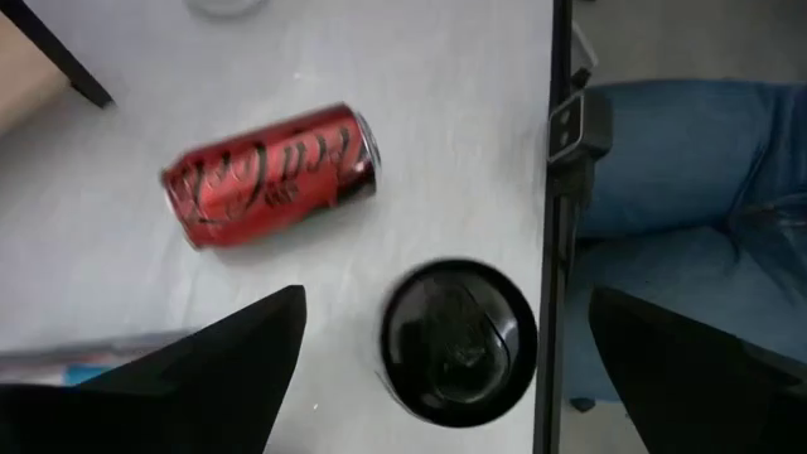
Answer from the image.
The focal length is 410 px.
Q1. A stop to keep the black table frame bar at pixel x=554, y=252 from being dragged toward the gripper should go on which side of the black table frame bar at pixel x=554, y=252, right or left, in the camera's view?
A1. left

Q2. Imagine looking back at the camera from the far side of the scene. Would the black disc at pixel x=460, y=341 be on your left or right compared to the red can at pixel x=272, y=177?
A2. left

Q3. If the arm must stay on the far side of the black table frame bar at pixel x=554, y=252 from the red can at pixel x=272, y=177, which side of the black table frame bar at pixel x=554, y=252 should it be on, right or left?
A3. right

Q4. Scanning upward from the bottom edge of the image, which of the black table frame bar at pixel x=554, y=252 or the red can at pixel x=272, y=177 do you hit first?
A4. the black table frame bar

